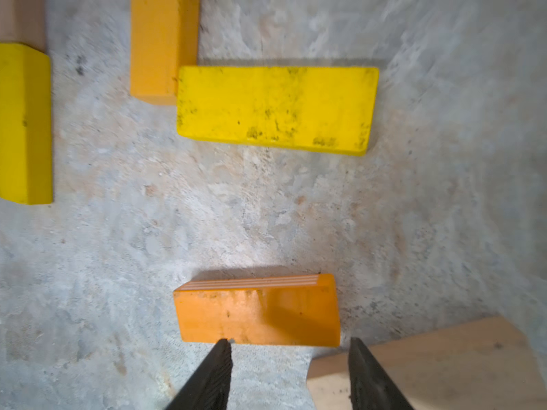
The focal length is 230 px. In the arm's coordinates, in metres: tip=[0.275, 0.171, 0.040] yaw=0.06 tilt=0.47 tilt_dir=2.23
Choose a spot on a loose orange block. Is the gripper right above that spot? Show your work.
Loose orange block: at (257, 308)
Spot straight below the gripper: (296, 329)
Error right in the picture ≈ -0.020 m
Error up in the picture ≈ 0.007 m
Picture right, in the arm's axes = (cos(yaw), sin(yaw)) = (cos(0.06), sin(0.06)) = (0.998, 0.060)
Picture up, in the arm's axes = (-sin(yaw), cos(yaw)) = (-0.060, 0.998)
Move = error right · picture right + error up · picture up = -0.020 · (0.998, 0.060) + 0.007 · (-0.060, 0.998) = (-0.020, 0.006) m
Target = tip + move = (0.275, 0.171) + (-0.020, 0.006) = (0.255, 0.177) m
Length of the move = √((-0.020)² + 0.006²) = 0.021 m
Lined up (within 0.02 m)? 0.021 ≥ 0.02, so no
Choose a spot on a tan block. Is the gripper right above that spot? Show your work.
Tan block: at (429, 366)
Spot straight below the gripper: (296, 329)
Error right in the picture ≈ 0.059 m
Error up in the picture ≈ -0.010 m
Picture right, in the arm's axes = (cos(yaw), sin(yaw)) = (cos(0.06), sin(0.06)) = (0.998, 0.060)
Picture up, in the arm's axes = (-sin(yaw), cos(yaw)) = (-0.060, 0.998)
Move = error right · picture right + error up · picture up = 0.059 · (0.998, 0.060) + (-0.010) · (-0.060, 0.998) = (0.059, -0.006) m
Target = tip + move = (0.275, 0.171) + (0.059, -0.006) = (0.334, 0.165) m
Length of the move = √(0.059² + (-0.006)²) = 0.059 m
Lined up (within 0.02 m)? 0.059 ≥ 0.02, so no
